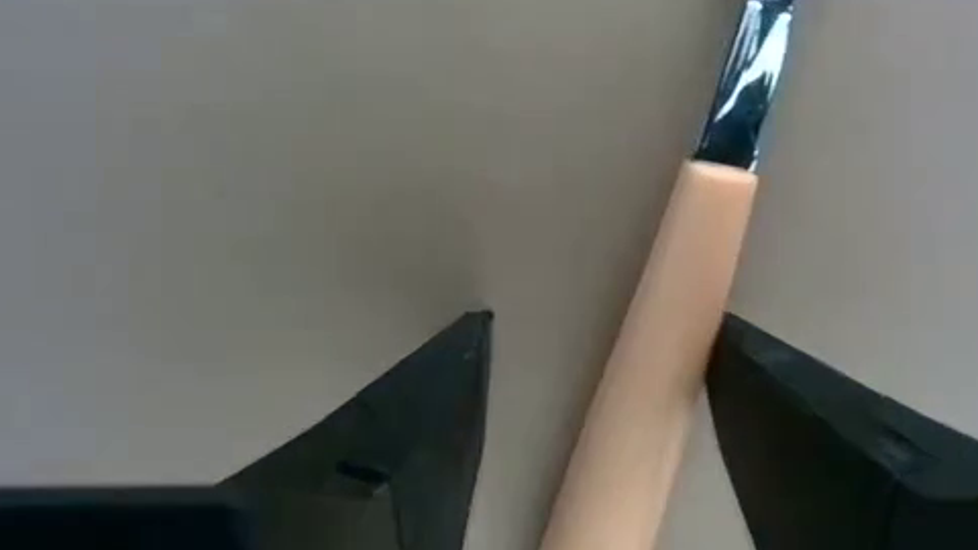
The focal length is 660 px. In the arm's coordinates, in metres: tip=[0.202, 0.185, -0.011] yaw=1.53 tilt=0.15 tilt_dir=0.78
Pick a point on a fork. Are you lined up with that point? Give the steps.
Fork: at (673, 333)
Going straight down, the gripper lands at: (613, 349)
Offset right in the image: about 0.009 m
Offset up in the image: about 0.005 m
Image right, in the arm's axes = (cos(yaw), sin(yaw)) = (cos(1.53), sin(1.53)) = (0.041, 0.999)
Image up, in the arm's axes = (-sin(yaw), cos(yaw)) = (-0.999, 0.041)
Move = offset right * image right + offset up * image up = 0.009 * (0.041, 0.999) + 0.005 * (-0.999, 0.041) = (-0.005, 0.009) m
New position = tip + move = (0.202, 0.185) + (-0.005, 0.009) = (0.197, 0.194) m
Distance to move = sqrt((-0.005)^2 + 0.009^2) = 0.010 m
Lined up (within 0.02 m)? 0.010 < 0.02, so yes
